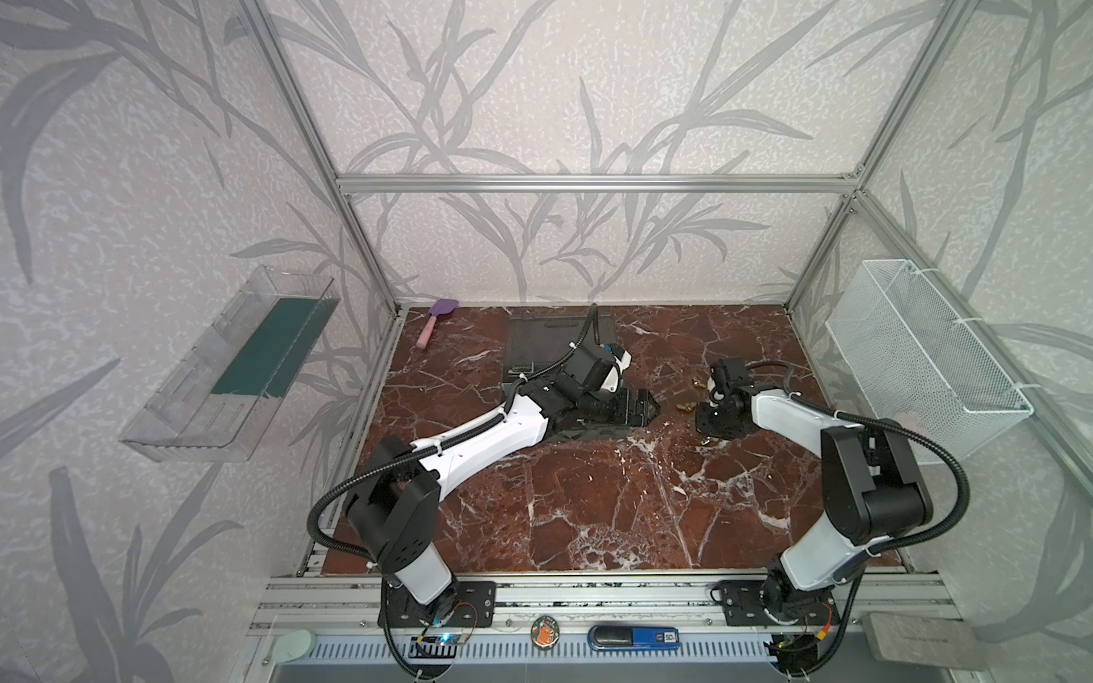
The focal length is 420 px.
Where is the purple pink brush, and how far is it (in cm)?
(443, 307), 124.9 cm
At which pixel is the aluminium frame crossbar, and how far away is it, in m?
(350, 184), 0.962 m
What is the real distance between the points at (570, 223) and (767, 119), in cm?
48.7
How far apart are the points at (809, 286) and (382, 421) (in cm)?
119.0
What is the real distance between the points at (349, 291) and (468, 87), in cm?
57.3
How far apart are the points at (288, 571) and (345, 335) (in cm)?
51.9
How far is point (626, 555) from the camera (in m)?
0.811
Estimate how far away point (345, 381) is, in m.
1.044
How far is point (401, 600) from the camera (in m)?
0.751
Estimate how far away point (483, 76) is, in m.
0.819
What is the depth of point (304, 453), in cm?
88.8
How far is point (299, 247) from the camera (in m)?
0.880
